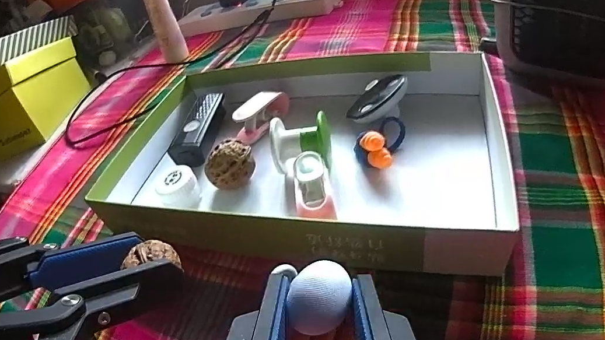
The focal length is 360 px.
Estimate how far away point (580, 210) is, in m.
0.153
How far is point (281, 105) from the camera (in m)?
0.256
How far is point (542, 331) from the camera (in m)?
0.121
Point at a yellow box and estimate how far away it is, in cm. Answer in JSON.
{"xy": [18, 105], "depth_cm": 33.9}
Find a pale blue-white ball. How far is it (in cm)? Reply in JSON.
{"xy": [320, 292], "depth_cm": 10.7}
